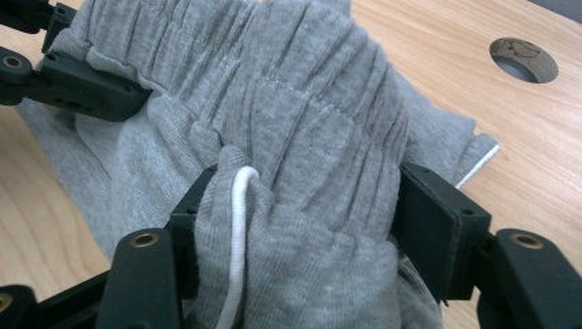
Question: whether the surface at (28, 145) is farther from the viewer than the waistband @ (308, 185)
Write 1 for yes and 0 for no.
Answer: 1

Question: Is the surface at (14, 26) or is the white drawstring @ (238, 232) the farther one from the camera?
Answer: The surface at (14, 26).

Question: Find the distance between the surface at (555, 37) and the camera.
Answer: Approx. 24.0 centimeters.

Question: Distance of the surface at (427, 84) from the lens?
Answer: Approx. 20.1 centimeters.

Question: What's the z-distance of the surface at (328, 287) from the camera?
Answer: Approx. 7.0 centimeters.

Question: From where this photo was taken, how far away is the surface at (273, 222)?
Answer: Approx. 7.4 centimeters.

Question: Give me the direct distance from the white drawstring @ (238, 232) to the waistband @ (308, 185).
Answer: Approx. 2.2 centimeters.

